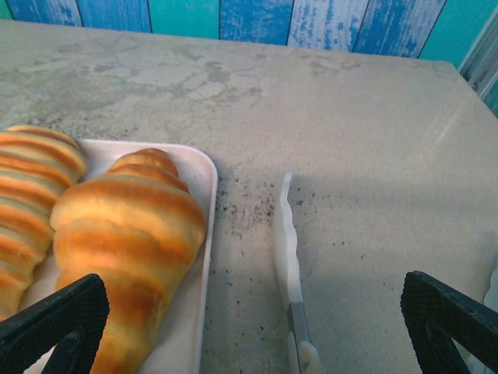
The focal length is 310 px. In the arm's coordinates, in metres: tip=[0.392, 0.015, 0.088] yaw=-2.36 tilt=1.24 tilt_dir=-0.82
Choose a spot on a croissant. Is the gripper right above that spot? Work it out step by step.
Croissant: pixel (124, 234)
Going straight down, the gripper lands at: (239, 357)
Gap right in the image: about -0.059 m
Gap up in the image: about 0.040 m
Image right, in the arm's axes = (cos(yaw), sin(yaw)) = (cos(-2.36), sin(-2.36)) = (-0.710, -0.704)
Image up, in the arm's axes = (-sin(yaw), cos(yaw)) = (0.704, -0.710)
Move = gap right * image right + gap up * image up = -0.059 * (-0.710, -0.704) + 0.040 * (0.704, -0.710) = (0.070, 0.013) m
New position = tip + move = (0.392, 0.015) + (0.070, 0.013) = (0.462, 0.028) m
Distance to move = sqrt(0.070^2 + 0.013^2) = 0.071 m
Lined up (within 0.02 m)? 0.071 >= 0.02, so no
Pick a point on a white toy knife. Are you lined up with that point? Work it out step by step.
White toy knife: pixel (288, 249)
Going straight down, the gripper lands at: (239, 357)
Gap right in the image: about 0.022 m
Gap up in the image: about 0.044 m
Image right, in the arm's axes = (cos(yaw), sin(yaw)) = (cos(-2.36), sin(-2.36)) = (-0.710, -0.704)
Image up, in the arm's axes = (-sin(yaw), cos(yaw)) = (0.704, -0.710)
Move = gap right * image right + gap up * image up = 0.022 * (-0.710, -0.704) + 0.044 * (0.704, -0.710) = (0.015, -0.047) m
New position = tip + move = (0.392, 0.015) + (0.015, -0.047) = (0.407, -0.032) m
Distance to move = sqrt(0.015^2 + (-0.047)^2) = 0.049 m
Lined up (within 0.02 m)? 0.049 >= 0.02, so no
